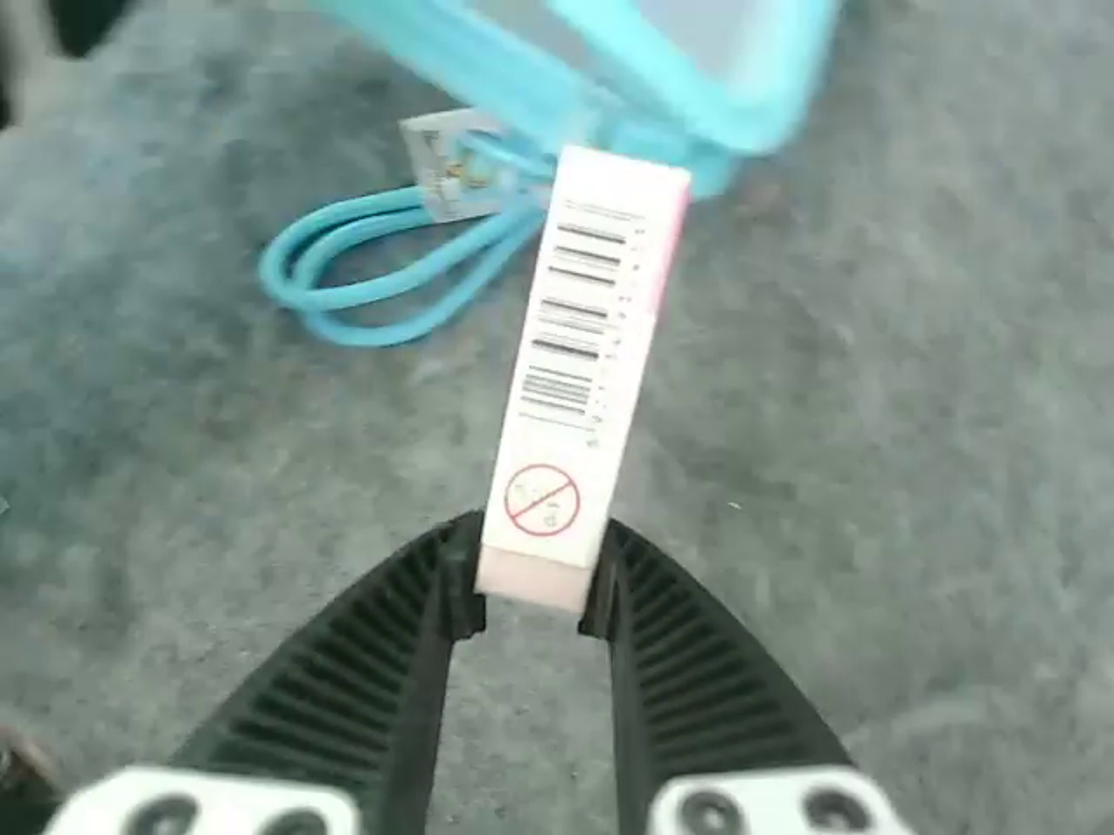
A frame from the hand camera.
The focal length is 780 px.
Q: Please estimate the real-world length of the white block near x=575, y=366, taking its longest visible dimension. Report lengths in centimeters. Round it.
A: 6 centimeters
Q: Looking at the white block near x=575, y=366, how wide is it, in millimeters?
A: 17 millimeters
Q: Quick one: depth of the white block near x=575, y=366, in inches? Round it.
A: 4 inches
